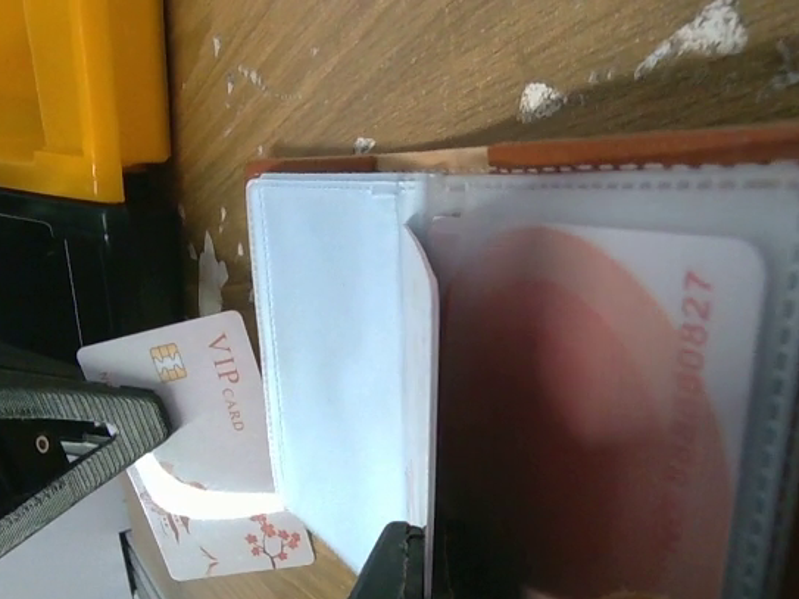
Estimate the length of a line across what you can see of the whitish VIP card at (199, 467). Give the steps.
Real span ≈ 8.2 cm
Edges: (158, 330), (231, 572)
Span in the image = sqrt((231 - 158)^2 + (572 - 330)^2) = 253 px
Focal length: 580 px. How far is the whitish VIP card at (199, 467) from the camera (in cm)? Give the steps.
Depth = focal length * real span / span in the image = 580 * 8.2 / 253 = 18.8 cm
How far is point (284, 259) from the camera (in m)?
0.134
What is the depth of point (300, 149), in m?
0.145
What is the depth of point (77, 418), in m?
0.170
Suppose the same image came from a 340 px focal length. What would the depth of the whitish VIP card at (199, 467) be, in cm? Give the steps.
Depth = focal length * real span / span in the image = 340 * 8.2 / 253 = 11.0 cm
